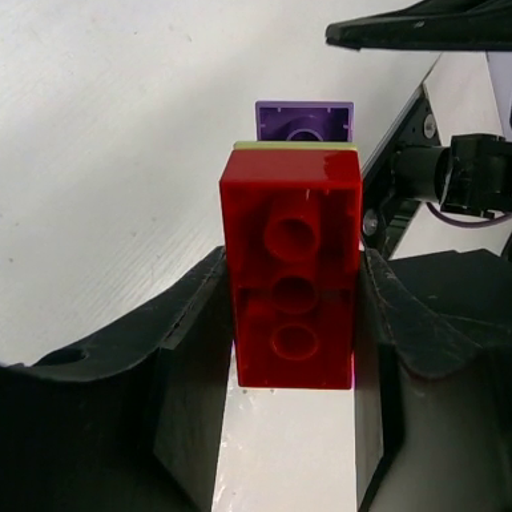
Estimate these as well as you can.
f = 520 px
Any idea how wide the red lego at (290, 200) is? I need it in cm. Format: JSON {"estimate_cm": 3.1}
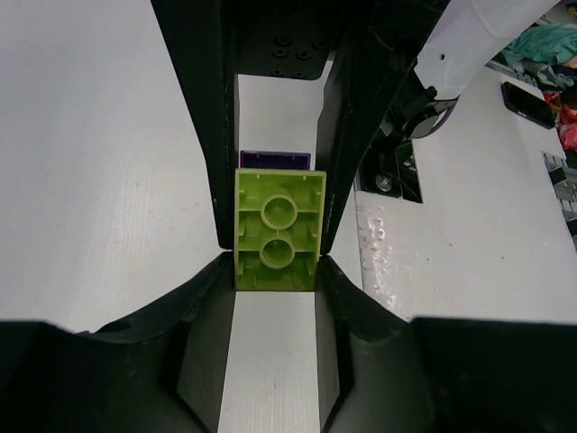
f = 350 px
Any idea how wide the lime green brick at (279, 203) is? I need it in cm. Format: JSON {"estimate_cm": 3.0}
